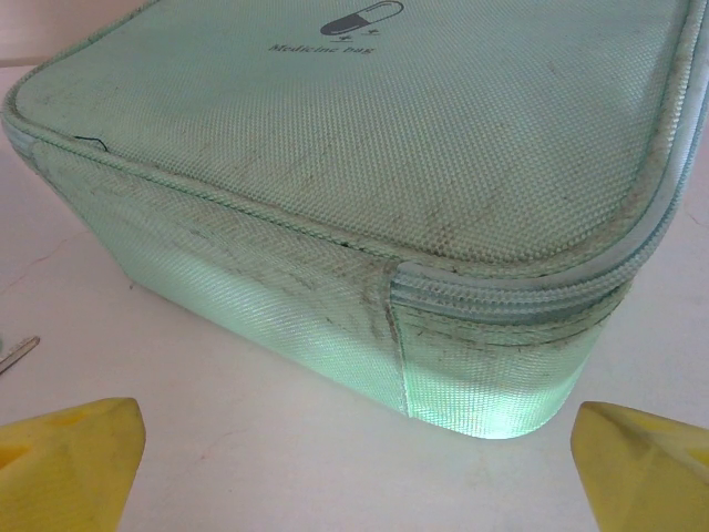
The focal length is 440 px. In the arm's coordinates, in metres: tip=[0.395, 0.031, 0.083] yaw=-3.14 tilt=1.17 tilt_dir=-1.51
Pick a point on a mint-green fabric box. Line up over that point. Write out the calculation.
Mint-green fabric box: at (366, 133)
Going straight down, the gripper lands at: (386, 497)
Offset right in the image ≈ 0.004 m
Offset up in the image ≈ 0.080 m
Image right, in the arm's axes = (cos(yaw), sin(yaw)) = (cos(-3.14), sin(-3.14)) = (-1.000, -0.002)
Image up, in the arm's axes = (-sin(yaw), cos(yaw)) = (0.002, -1.000)
Move = offset right × image right + offset up × image up = 0.004 × (-1.000, -0.002) + 0.080 × (0.002, -1.000) = (-0.004, -0.080) m
Target = tip + move = (0.395, 0.031) + (-0.004, -0.080) = (0.391, -0.049) m
Distance to move = √((-0.004)² + (-0.080)²) = 0.080 m
Lined up before the move (within 0.02 m)? 0.080 ≥ 0.02, so no
